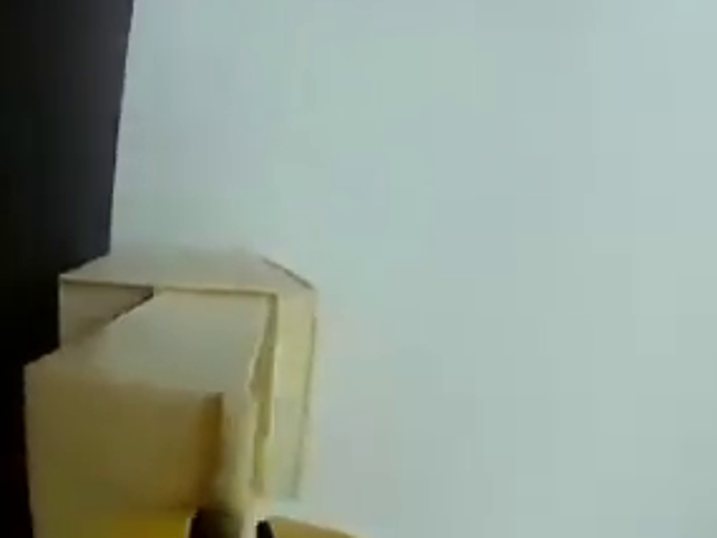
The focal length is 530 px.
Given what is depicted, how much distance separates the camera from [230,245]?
0.372 meters

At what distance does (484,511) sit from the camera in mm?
469

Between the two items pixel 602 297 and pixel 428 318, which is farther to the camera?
pixel 602 297

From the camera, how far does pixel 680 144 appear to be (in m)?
0.528

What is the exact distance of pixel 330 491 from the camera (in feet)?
1.358

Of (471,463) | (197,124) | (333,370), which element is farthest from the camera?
(471,463)

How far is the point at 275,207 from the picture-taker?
1.245 ft

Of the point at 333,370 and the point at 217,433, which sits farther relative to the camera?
the point at 333,370

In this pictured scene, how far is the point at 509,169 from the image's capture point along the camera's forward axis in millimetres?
443

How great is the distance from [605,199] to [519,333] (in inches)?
6.33

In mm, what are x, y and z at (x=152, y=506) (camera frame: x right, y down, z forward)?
(-45, 54, 106)

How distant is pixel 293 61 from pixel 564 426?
41.6 cm

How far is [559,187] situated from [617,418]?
0.257m

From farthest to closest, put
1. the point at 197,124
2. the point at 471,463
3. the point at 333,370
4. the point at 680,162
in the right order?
1. the point at 680,162
2. the point at 471,463
3. the point at 333,370
4. the point at 197,124

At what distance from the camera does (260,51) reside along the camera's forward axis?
14.43 inches

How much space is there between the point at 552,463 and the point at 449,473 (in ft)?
0.408

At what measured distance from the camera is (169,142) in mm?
352

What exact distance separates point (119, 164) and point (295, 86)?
0.141m

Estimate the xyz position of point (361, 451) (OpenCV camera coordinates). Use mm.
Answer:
(6, 148, 419)

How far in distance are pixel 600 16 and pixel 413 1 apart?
0.226 m

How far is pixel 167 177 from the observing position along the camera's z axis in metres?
0.353

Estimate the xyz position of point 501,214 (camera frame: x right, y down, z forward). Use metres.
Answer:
(0.124, -0.045, 0.443)
